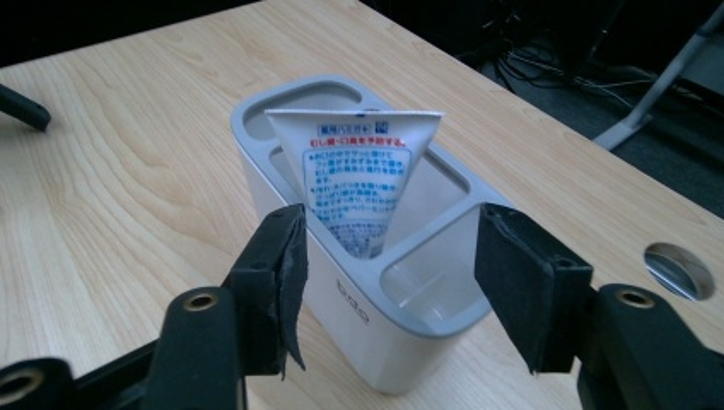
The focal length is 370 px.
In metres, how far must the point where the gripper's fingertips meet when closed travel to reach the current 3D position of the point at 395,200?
0.032

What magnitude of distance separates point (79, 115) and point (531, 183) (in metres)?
0.418

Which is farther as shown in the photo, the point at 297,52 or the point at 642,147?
the point at 642,147

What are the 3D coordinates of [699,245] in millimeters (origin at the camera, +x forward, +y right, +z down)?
(300, 275, 33)

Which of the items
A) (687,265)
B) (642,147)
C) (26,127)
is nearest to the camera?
(687,265)

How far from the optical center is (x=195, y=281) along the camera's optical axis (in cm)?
24.9

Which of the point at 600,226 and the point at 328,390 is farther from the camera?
the point at 600,226

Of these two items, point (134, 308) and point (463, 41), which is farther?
point (463, 41)

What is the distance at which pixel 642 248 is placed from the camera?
293 millimetres

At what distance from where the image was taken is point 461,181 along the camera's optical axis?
0.173m

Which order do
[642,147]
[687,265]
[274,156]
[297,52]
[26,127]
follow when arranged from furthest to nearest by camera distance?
1. [642,147]
2. [297,52]
3. [26,127]
4. [687,265]
5. [274,156]

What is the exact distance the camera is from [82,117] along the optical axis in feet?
1.117

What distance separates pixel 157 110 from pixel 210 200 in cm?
13.2

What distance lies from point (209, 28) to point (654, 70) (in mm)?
2048

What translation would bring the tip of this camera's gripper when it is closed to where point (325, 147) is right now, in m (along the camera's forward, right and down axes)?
(0.021, -0.022, -0.027)

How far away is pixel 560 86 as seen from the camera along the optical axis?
5.473 ft

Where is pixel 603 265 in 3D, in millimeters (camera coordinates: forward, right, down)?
(280, 184, 46)

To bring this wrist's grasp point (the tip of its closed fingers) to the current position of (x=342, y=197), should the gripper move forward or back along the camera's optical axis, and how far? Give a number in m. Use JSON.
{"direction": "forward", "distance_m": 0.030}

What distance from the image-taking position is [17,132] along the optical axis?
32.3 cm

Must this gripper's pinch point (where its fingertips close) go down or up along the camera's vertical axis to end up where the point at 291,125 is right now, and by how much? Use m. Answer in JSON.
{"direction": "up", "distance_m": 0.034}

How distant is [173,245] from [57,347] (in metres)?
0.085

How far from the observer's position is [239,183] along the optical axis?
0.998 ft

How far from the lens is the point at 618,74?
174.3 cm

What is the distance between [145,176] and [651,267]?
40.9 centimetres

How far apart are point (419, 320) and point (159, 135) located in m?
0.305

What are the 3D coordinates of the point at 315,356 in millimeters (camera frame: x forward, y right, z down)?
(225, -28, 92)

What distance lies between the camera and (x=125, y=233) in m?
0.268
